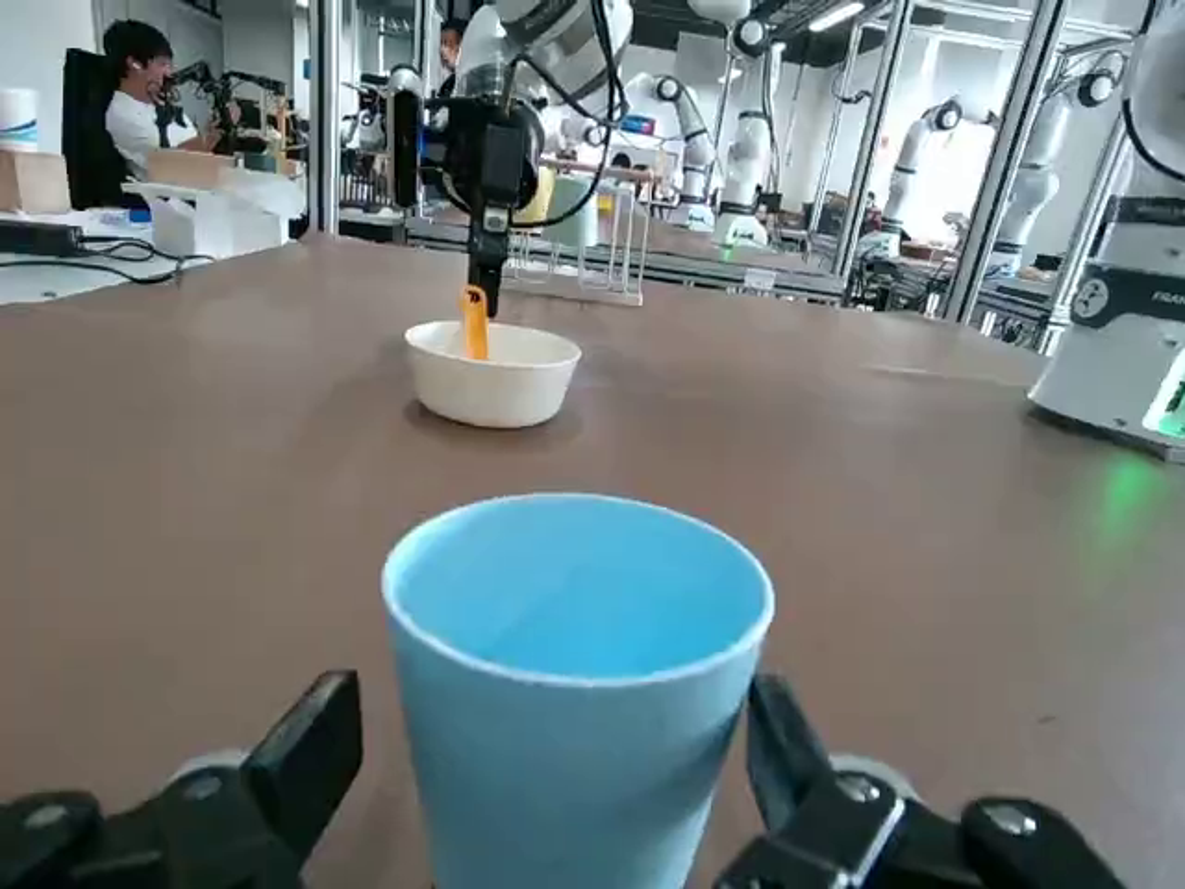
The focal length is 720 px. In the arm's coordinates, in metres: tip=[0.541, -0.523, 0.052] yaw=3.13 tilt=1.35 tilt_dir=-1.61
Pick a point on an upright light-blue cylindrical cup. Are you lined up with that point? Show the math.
Upright light-blue cylindrical cup: pixel (576, 613)
Where the gripper would land if lowered vertically: (535, 871)
Gap right in the image ≈ 0.003 m
Gap up in the image ≈ 0.026 m
Image right, in the arm's axes = (cos(yaw), sin(yaw)) = (cos(3.13), sin(3.13)) = (-1.000, 0.012)
Image up, in the arm's axes = (-sin(yaw), cos(yaw)) = (-0.012, -1.000)
Move = gap right × image right + gap up × image up = 0.003 × (-1.000, 0.012) + 0.026 × (-0.012, -1.000) = (-0.003, -0.026) m
Goal = tip + move = (0.541, -0.523) + (-0.003, -0.026) = (0.538, -0.549) m
Distance to move = √((-0.003)² + (-0.026)²) = 0.026 m
Lined up (within 0.02 m)? 0.026 ≥ 0.02, so no
